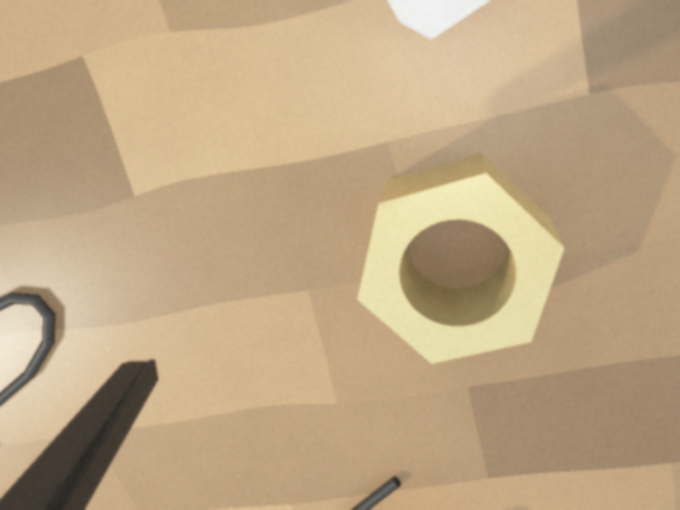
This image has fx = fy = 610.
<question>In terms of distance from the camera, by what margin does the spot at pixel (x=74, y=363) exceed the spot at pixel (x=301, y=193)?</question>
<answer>0.030m</answer>
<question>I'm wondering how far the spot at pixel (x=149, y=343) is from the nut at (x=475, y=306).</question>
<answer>0.090m</answer>
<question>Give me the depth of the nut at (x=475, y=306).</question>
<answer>0.137m</answer>
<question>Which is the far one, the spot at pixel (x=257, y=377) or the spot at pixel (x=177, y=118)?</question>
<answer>the spot at pixel (x=257, y=377)</answer>
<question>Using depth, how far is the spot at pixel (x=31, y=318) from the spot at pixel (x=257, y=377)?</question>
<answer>0.065m</answer>
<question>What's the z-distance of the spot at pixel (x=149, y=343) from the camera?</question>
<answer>0.171m</answer>
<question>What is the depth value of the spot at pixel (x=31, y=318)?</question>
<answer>0.174m</answer>
